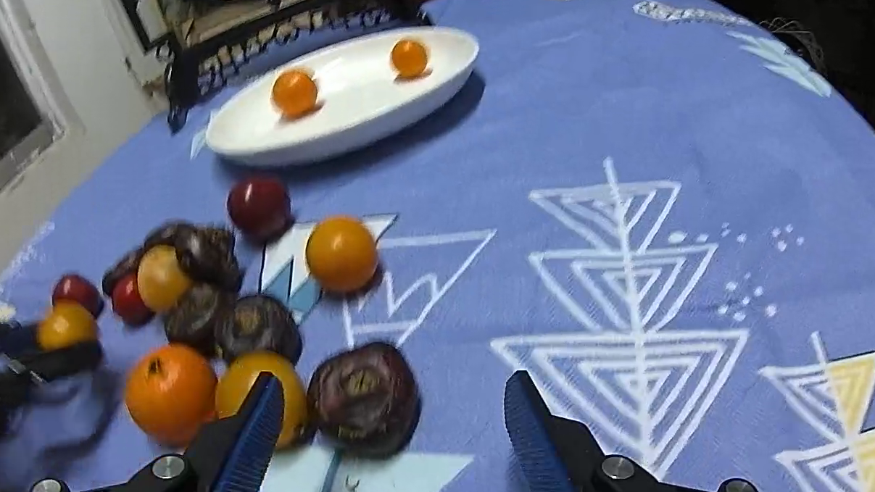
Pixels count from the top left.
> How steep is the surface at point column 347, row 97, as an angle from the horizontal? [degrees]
3°
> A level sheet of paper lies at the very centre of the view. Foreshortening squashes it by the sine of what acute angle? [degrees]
40°
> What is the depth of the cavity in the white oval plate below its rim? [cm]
3.4 cm
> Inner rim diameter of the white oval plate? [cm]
24.6 cm
